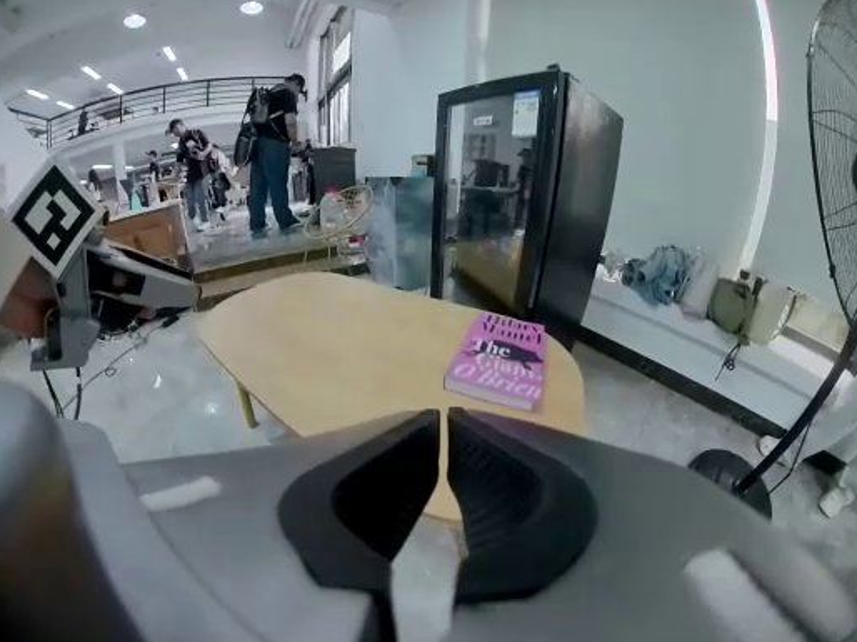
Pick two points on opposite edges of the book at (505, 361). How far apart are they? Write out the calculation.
Real size ~ 16.3 cm
Edge pixels: (460, 349), (543, 371)
Size in pixels = sqrt((543 - 460)**2 + (371 - 349)**2) = 86 px
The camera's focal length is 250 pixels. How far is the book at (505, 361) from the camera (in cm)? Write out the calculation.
Depth = focal length * real size / size in pixels = 250 * 16.3 / 86 = 47.4 cm
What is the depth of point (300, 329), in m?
0.567
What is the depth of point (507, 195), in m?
0.615
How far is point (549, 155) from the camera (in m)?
0.496
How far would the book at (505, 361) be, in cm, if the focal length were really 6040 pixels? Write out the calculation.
Depth = focal length * real size / size in pixels = 6040 * 16.3 / 86 = 1144.8 cm
